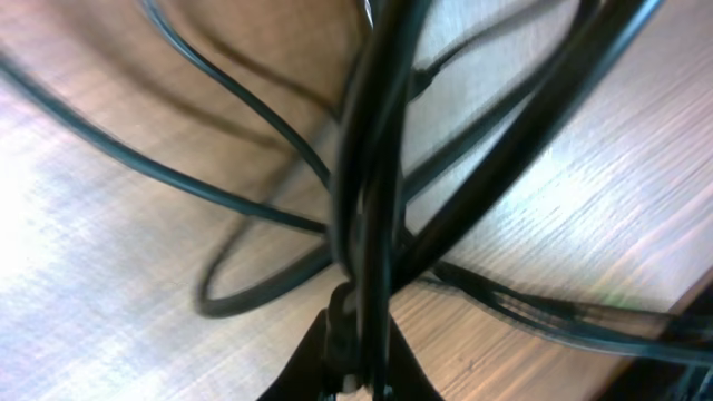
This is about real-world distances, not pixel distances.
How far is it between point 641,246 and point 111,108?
323 millimetres

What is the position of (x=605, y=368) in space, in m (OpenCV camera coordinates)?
(0.200, 0.135, 0.288)

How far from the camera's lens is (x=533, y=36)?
0.165 m

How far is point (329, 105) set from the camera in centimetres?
13.4

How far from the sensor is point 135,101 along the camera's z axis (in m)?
0.109

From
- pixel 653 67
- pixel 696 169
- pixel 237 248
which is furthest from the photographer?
pixel 696 169

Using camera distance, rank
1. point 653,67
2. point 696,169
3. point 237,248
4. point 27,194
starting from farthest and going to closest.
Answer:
point 696,169
point 653,67
point 237,248
point 27,194

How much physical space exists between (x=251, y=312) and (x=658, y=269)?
0.310m

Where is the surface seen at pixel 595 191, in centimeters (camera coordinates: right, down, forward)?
(14.4, -0.6, 21.7)

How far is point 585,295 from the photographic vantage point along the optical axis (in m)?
0.246

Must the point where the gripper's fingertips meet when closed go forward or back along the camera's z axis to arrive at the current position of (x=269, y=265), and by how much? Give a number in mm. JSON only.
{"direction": "forward", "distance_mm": 47}

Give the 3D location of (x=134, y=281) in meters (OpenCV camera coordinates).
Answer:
(-0.076, 0.027, 0.123)

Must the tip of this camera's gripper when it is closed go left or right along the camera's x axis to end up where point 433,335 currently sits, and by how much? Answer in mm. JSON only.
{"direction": "right", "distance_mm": 42}

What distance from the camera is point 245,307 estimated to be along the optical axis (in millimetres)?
143

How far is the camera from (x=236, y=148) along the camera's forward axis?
0.410ft

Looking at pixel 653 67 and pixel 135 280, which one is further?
pixel 653 67

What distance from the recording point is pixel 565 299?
237 millimetres

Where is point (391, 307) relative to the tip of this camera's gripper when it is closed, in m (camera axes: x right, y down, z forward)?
(0.018, 0.019, 0.083)

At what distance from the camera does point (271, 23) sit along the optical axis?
0.388ft

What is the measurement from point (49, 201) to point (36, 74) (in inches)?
1.42

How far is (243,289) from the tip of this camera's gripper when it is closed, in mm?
62

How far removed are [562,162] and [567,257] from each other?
66 millimetres

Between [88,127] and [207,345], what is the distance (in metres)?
0.088

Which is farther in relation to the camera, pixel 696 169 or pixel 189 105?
pixel 696 169

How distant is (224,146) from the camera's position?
0.403 feet

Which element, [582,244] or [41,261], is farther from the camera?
[582,244]

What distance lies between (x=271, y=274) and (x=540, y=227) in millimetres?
152
